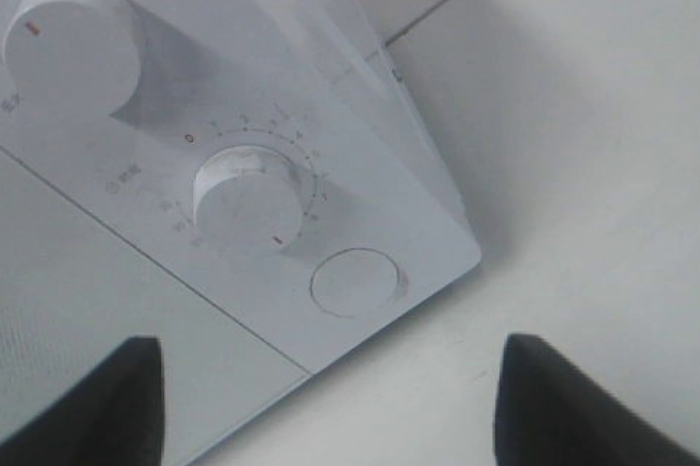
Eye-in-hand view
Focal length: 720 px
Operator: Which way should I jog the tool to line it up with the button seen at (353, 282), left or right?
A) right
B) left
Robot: A
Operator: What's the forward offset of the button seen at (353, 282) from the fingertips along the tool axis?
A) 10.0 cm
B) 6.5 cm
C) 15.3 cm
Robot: C
